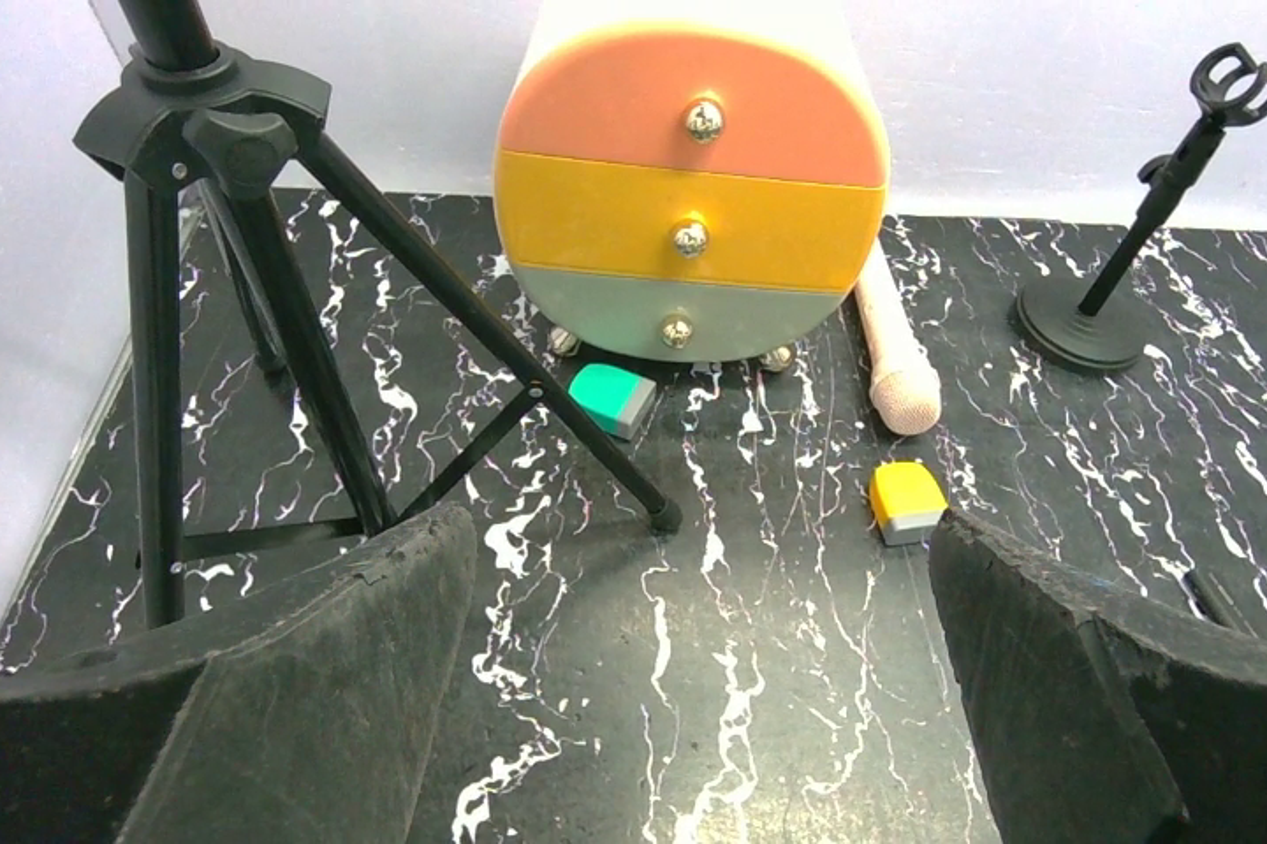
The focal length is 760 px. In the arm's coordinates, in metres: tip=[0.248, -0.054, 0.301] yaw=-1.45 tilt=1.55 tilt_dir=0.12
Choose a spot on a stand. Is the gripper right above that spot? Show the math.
Stand: at (212, 115)
Going straight down, the gripper lands at: (628, 827)
Gap right in the picture ≈ -0.140 m
Gap up in the picture ≈ 0.120 m
Picture right, in the arm's axes = (cos(yaw), sin(yaw)) = (cos(-1.45), sin(-1.45)) = (0.121, -0.993)
Picture up, in the arm's axes = (-sin(yaw), cos(yaw)) = (0.993, 0.121)
Move = gap right × picture right + gap up × picture up = -0.140 × (0.121, -0.993) + 0.120 × (0.993, 0.121) = (0.102, 0.154) m
New position = tip + move = (0.248, -0.054) + (0.102, 0.154) = (0.350, 0.100) m
Distance to move = √(0.102² + 0.154²) = 0.185 m
Lined up (within 0.02 m)? 0.185 ≥ 0.02, so no
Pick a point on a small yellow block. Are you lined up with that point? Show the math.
Small yellow block: at (905, 493)
Going straight down, the gripper lands at: (628, 827)
Gap right in the picture ≈ 0.164 m
Gap up in the picture ≈ 0.197 m
Picture right, in the arm's axes = (cos(yaw), sin(yaw)) = (cos(-1.45), sin(-1.45)) = (0.121, -0.993)
Picture up, in the arm's axes = (-sin(yaw), cos(yaw)) = (0.993, 0.121)
Move = gap right × picture right + gap up × picture up = 0.164 × (0.121, -0.993) + 0.197 × (0.993, 0.121) = (0.215, -0.139) m
New position = tip + move = (0.248, -0.054) + (0.215, -0.139) = (0.463, -0.193) m
Distance to move = √(0.215² + (-0.139)²) = 0.256 m
Lined up (within 0.02 m)? 0.256 ≥ 0.02, so no
